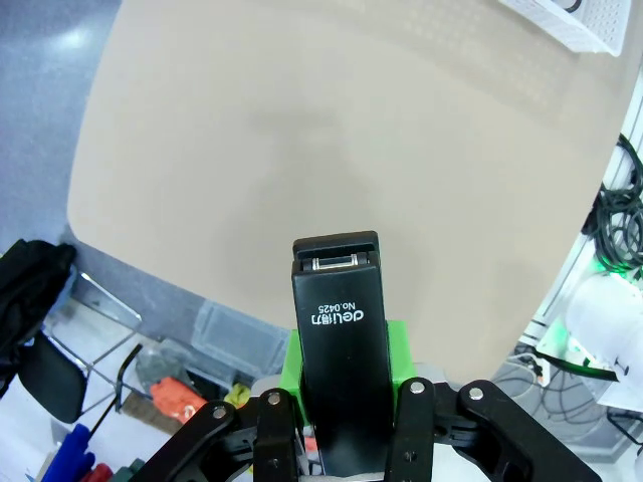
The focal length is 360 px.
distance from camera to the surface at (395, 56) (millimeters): 320
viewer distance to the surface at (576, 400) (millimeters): 1453
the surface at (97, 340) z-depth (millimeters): 1604
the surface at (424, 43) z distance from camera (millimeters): 314
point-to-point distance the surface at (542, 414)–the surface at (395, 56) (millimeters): 1875
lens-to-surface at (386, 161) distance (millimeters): 355
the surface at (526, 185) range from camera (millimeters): 355
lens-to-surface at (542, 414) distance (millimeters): 1478
